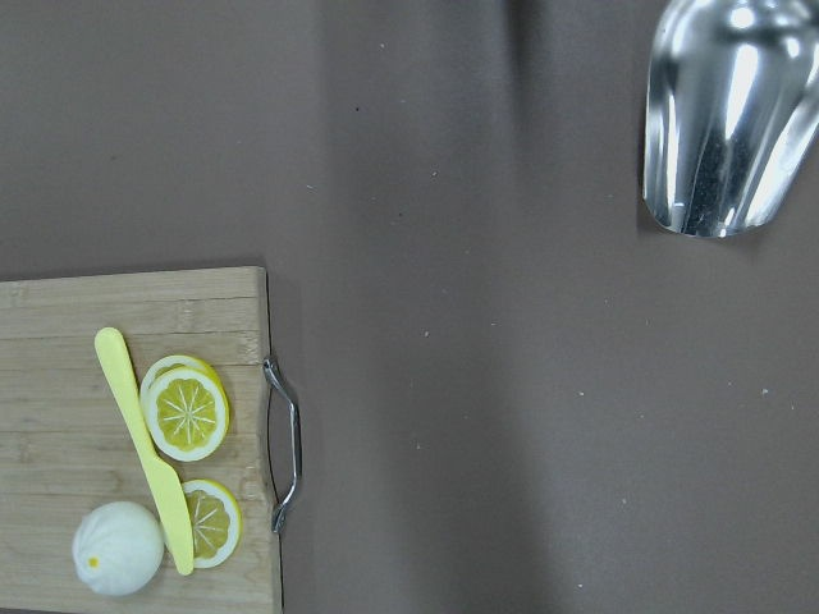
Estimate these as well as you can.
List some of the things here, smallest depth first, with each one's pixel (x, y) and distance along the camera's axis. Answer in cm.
- shiny metal scoop: [732, 110]; 32.1 cm
- white round object: [118, 548]; 37.6 cm
- lemon slice: [184, 408]; 38.2 cm
- lemon slice: [215, 514]; 39.1 cm
- lemon slice: [173, 361]; 39.2 cm
- yellow plastic knife: [113, 356]; 40.1 cm
- wooden cutting board: [65, 449]; 41.8 cm

